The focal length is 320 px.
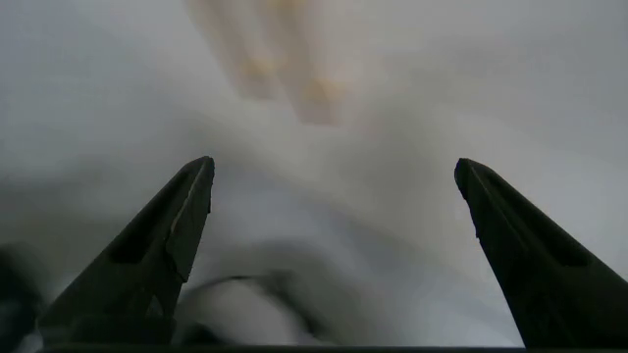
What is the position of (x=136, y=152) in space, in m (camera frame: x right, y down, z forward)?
(-0.383, -0.049, 0.701)

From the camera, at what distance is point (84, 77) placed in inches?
21.75

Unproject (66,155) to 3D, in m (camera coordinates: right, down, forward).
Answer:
(-0.457, -0.036, 0.594)

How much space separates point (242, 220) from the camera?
3.014 feet

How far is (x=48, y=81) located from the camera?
517mm

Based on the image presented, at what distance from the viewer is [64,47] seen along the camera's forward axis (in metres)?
0.51

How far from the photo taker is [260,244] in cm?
88.3

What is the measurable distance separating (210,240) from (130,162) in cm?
32.6

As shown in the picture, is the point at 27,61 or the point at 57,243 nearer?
the point at 27,61

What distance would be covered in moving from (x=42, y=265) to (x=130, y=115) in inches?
14.34

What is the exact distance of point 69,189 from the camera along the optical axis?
24.77 inches

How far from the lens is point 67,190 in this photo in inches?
24.64

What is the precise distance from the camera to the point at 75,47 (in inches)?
20.49

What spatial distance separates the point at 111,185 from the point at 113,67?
26.1 cm

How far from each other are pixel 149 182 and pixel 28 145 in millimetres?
252

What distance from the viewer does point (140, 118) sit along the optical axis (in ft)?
2.18

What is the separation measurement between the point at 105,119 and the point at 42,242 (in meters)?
0.28

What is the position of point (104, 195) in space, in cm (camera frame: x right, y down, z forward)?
(-45.0, 4.5, 69.4)

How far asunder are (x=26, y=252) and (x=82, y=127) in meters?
0.27
